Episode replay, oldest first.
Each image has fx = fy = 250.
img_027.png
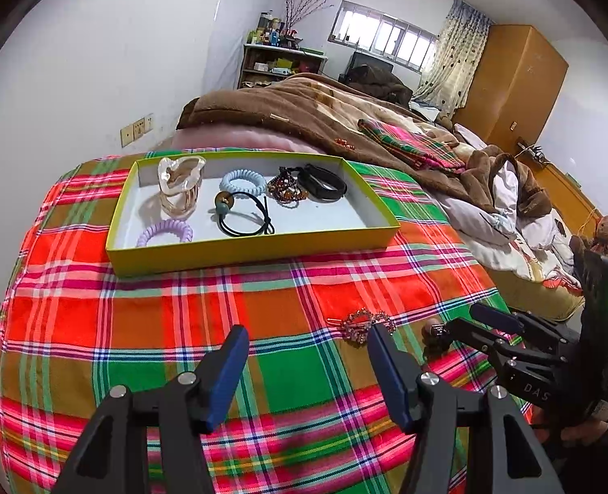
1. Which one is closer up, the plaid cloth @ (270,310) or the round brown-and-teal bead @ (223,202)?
plaid cloth
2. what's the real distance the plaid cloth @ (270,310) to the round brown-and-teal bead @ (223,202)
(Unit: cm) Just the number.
12.1
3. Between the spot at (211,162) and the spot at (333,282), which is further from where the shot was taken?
spot at (211,162)
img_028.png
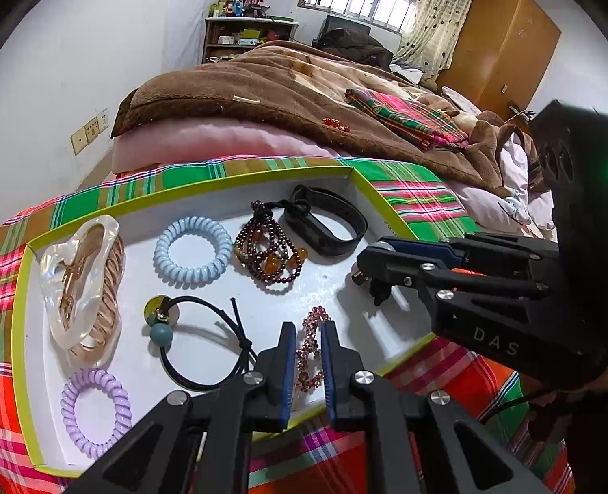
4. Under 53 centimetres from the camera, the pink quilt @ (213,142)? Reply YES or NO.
YES
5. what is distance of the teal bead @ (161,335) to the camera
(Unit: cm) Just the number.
10.9
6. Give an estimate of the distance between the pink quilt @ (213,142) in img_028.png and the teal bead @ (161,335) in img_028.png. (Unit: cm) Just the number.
27.3
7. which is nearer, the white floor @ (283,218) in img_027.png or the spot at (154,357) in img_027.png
spot at (154,357) in img_027.png
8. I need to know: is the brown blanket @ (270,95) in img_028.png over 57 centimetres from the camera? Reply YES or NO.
NO
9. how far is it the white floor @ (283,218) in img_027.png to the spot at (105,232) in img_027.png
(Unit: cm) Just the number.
18.9
